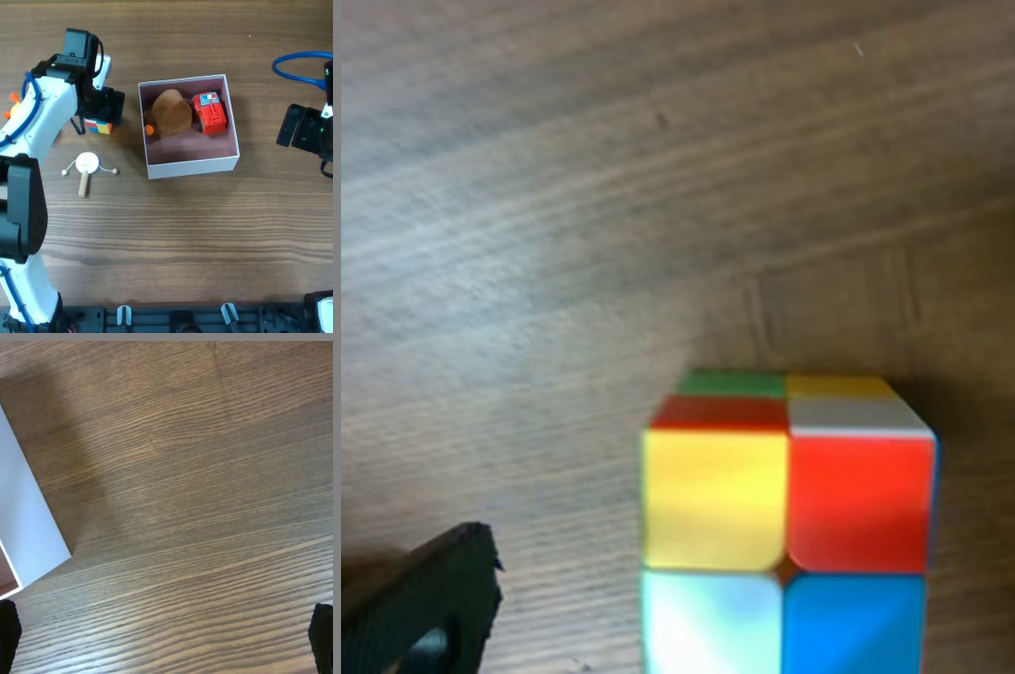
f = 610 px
Prompt: Is it point (548,538) or the cube at (789,496) that's closer to the camera?
Response: the cube at (789,496)

Prompt: Would you say point (856,66) sits under 10 inches away from the camera?
Response: yes

Prompt: Tell me the distance from the viewpoint to point (768,95). (Unit: inches)
Response: 5.6 inches

Prompt: Would you say point (933,51) sits under 10 inches away from the camera?
Response: yes

Prompt: distance from camera to point (764,290) (inches)?
Response: 5.8 inches

Prompt: Let me know the depth of point (695,202). (Unit: inches)
Response: 5.8 inches

